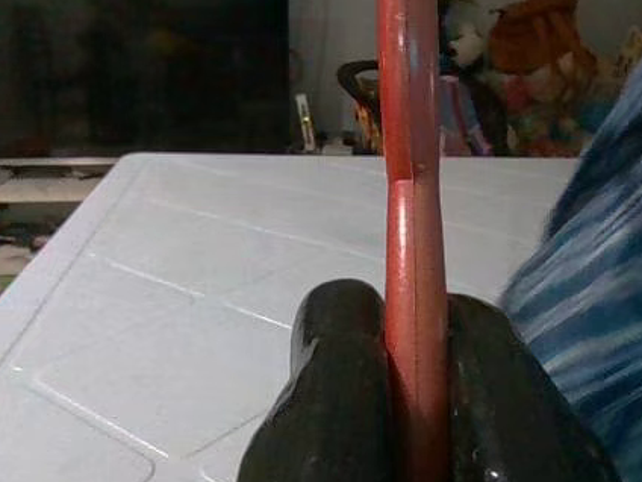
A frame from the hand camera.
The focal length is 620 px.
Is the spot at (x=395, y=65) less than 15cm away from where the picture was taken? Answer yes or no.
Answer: Yes
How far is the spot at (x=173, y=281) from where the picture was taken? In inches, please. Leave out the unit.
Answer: 16.1
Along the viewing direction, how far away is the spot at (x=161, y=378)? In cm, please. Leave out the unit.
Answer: 30.3
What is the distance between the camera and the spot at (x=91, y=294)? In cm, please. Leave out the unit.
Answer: 38.9
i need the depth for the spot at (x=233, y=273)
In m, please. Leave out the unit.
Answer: 0.422
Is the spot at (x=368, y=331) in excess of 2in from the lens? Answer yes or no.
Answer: Yes
